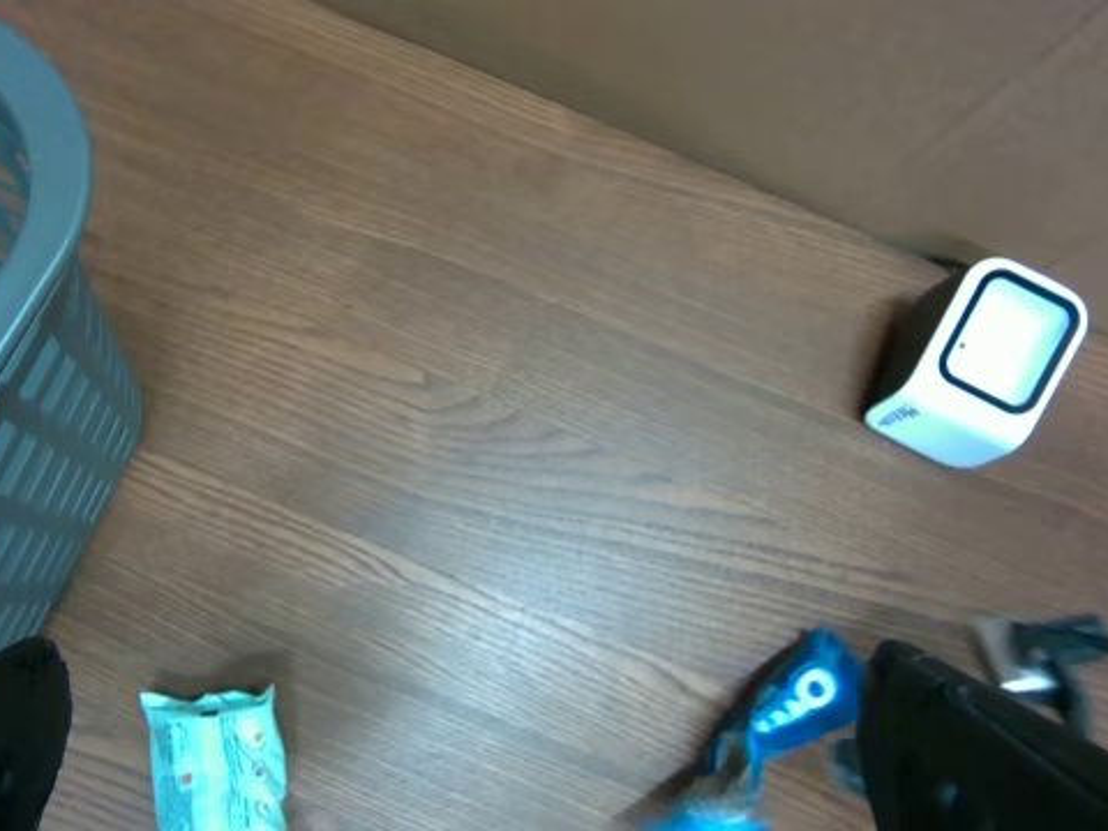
Dragging the mouse pointer from the scanner to the blue packet at (x=785, y=702) in this image, which way would it move, left or right? -> left
From the camera's viewpoint, on which side of the scanner is the blue packet at (x=785, y=702) not located: right or left? -> right
